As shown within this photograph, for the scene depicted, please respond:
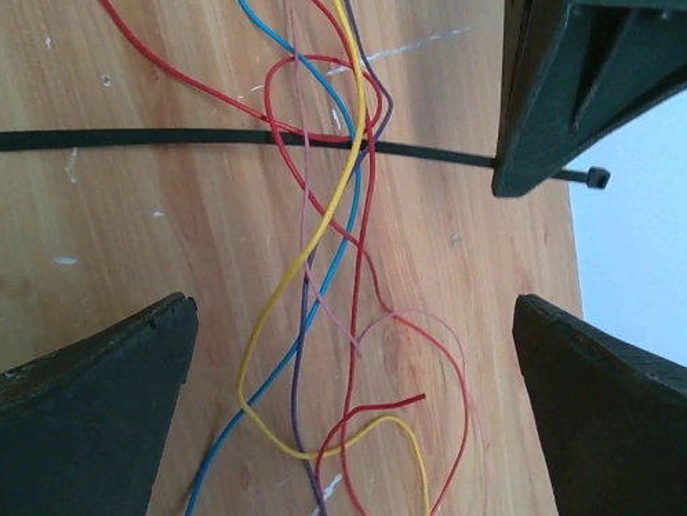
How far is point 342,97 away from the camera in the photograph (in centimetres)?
23.3

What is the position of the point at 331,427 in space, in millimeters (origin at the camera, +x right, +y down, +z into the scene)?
(-5, 69, 224)

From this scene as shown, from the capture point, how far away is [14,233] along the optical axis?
0.425 ft

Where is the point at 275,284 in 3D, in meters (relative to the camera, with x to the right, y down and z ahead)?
(-0.025, 0.010, 0.199)

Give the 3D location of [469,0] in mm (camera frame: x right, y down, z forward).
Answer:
(83, -170, 343)

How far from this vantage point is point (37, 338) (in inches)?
5.27

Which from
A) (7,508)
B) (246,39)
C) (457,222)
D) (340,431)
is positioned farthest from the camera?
(457,222)

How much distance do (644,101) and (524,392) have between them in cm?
27.5

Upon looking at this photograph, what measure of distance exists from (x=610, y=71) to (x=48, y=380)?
18.2 centimetres

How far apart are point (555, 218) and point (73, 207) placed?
0.430m

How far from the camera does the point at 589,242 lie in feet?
1.779

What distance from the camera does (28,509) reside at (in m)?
0.076

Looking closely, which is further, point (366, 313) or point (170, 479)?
point (366, 313)

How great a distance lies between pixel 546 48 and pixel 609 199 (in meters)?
0.409

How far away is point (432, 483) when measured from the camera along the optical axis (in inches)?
11.43

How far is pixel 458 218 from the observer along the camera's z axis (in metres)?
0.322

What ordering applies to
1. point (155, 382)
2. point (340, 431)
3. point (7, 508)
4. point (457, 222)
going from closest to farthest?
point (7, 508) < point (155, 382) < point (340, 431) < point (457, 222)

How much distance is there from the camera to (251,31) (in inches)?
7.50

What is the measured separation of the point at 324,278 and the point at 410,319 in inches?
2.81

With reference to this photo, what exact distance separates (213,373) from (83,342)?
0.074m

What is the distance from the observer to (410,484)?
0.893 feet

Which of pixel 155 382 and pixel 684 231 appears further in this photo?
pixel 684 231

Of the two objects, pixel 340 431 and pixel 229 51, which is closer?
pixel 229 51
